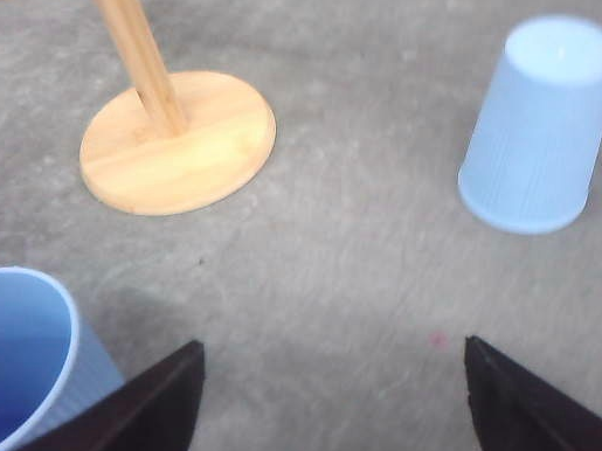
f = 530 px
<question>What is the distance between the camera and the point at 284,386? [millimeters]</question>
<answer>293</answer>
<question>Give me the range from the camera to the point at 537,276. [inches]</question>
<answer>12.3</answer>
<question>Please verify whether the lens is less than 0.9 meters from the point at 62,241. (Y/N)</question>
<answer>Y</answer>
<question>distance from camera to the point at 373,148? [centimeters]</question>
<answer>39.5</answer>
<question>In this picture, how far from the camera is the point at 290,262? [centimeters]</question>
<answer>34.3</answer>
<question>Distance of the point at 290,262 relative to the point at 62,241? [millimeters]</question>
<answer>163</answer>
